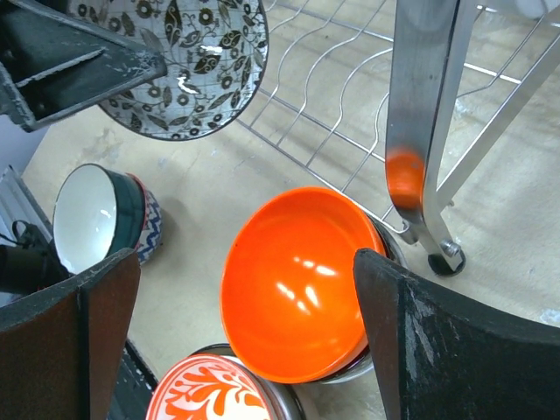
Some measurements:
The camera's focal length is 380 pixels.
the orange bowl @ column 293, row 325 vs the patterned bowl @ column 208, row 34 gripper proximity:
The orange bowl
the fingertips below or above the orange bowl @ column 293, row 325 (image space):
Above
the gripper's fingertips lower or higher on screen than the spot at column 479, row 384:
Higher
